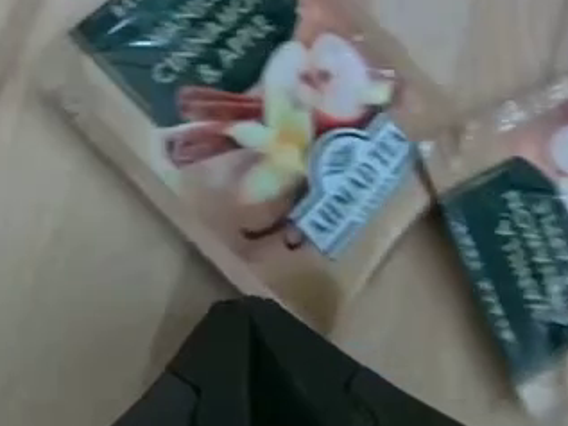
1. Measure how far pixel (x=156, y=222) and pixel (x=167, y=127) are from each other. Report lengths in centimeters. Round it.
It comes to 2 cm.
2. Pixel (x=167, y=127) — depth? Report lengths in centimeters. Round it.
It's 11 cm away.
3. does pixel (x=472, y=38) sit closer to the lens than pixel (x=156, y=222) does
Nope
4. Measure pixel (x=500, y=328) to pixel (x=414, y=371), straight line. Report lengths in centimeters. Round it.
About 2 cm, straight-line.
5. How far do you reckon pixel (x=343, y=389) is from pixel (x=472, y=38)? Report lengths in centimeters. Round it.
~10 cm
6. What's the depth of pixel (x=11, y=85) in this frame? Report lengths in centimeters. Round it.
Estimated at 10 cm.
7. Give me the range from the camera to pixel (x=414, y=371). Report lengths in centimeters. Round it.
Maybe 13 cm.
